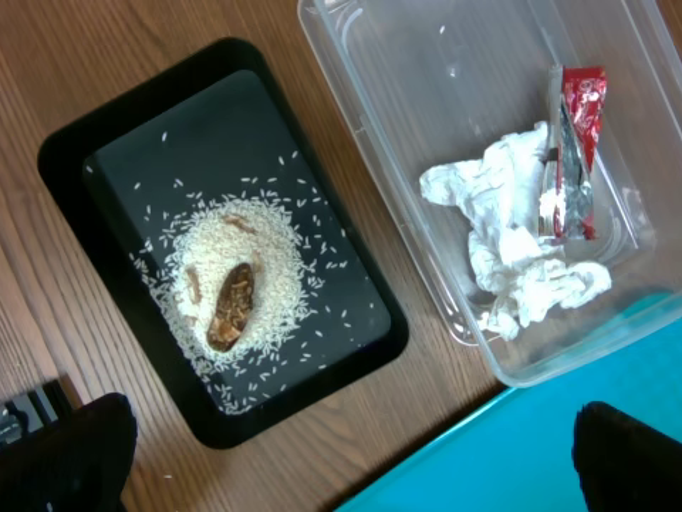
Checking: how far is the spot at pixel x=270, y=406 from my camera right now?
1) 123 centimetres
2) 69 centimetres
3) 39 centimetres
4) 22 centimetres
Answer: 3
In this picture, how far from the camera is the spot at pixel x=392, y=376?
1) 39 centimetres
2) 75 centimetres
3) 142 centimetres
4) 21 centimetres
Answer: 1
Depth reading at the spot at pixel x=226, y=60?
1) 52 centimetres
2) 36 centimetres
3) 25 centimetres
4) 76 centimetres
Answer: 2
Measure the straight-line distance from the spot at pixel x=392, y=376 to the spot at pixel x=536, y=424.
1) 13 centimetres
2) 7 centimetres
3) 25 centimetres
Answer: 1
